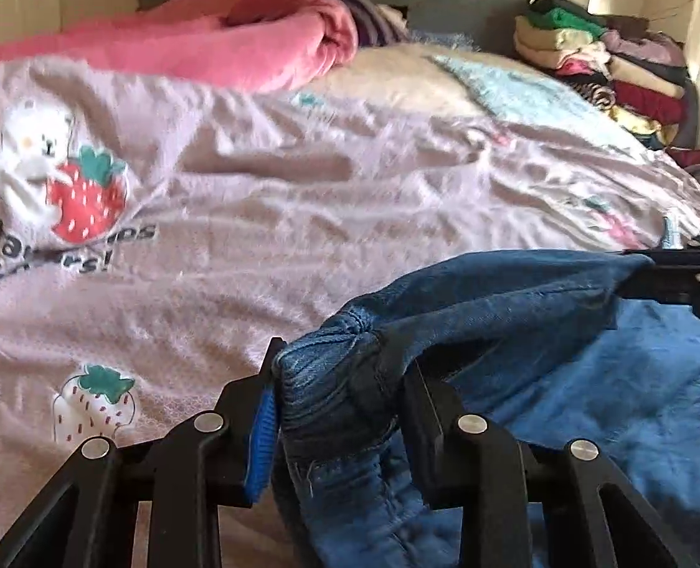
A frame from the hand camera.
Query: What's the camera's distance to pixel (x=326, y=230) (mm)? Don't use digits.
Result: two hundred ninety-three millimetres
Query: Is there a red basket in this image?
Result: no
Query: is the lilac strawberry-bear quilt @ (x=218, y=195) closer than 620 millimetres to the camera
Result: yes
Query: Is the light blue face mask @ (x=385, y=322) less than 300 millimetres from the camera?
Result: light blue face mask not visible
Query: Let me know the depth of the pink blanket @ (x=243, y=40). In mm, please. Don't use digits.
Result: five hundred fifty-four millimetres
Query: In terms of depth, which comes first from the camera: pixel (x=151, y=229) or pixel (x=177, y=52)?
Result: pixel (x=151, y=229)
